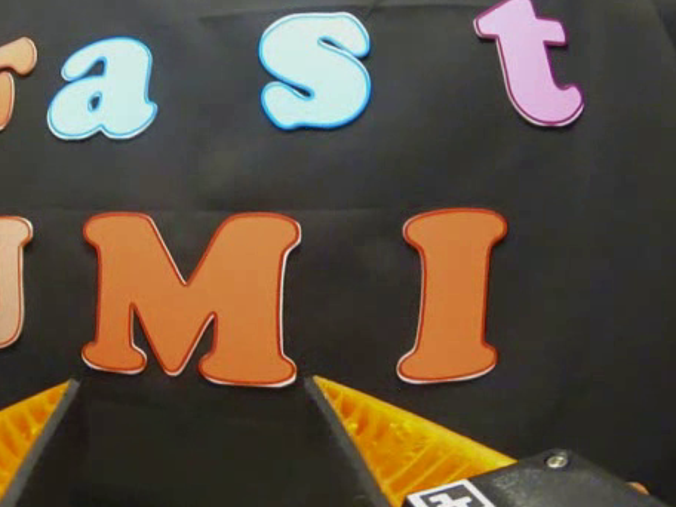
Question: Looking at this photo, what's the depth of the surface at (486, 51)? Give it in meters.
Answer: 0.754 m

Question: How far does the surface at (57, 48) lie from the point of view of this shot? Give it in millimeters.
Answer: 717 mm

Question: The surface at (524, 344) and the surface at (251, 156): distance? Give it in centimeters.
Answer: 56.8 cm

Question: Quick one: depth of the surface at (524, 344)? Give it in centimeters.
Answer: 73.4 cm

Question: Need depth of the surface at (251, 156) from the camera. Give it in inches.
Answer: 28.6 in

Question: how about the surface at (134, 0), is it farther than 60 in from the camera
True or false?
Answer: false

